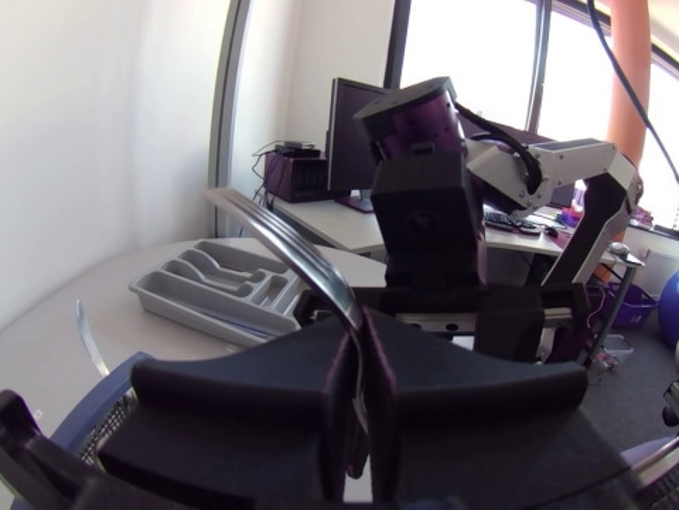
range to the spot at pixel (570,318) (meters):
0.124
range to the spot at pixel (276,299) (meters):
0.613
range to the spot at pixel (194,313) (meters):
0.515
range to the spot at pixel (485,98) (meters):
1.976
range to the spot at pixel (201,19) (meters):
0.840
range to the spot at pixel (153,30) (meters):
0.651
